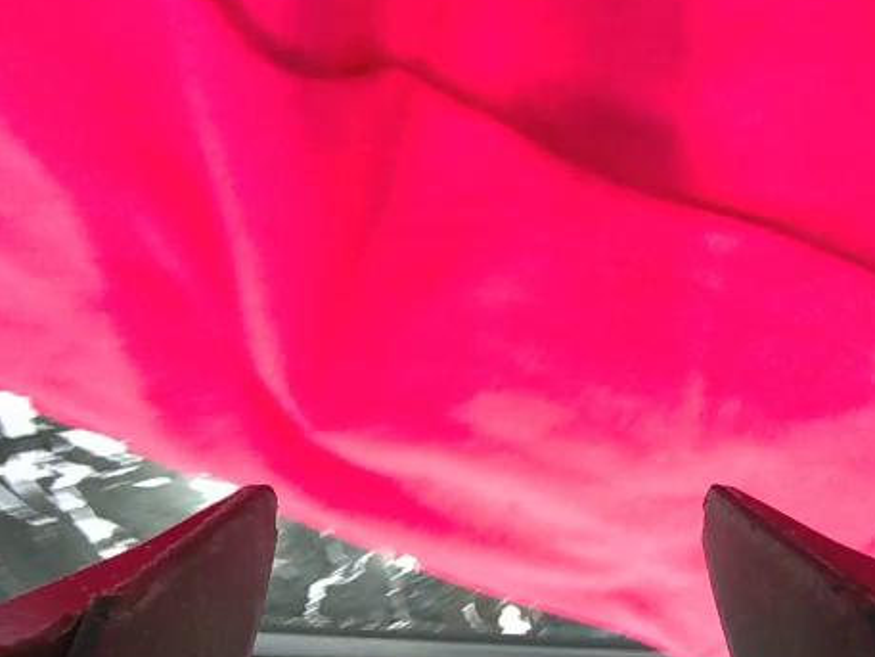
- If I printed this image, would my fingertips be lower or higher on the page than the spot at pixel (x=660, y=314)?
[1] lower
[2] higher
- [1] lower
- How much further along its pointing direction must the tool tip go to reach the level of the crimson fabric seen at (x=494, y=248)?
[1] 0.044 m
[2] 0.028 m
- [2] 0.028 m
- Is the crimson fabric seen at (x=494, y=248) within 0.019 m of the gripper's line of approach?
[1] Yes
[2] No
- [2] No
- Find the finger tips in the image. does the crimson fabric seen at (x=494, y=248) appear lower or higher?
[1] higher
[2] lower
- [1] higher
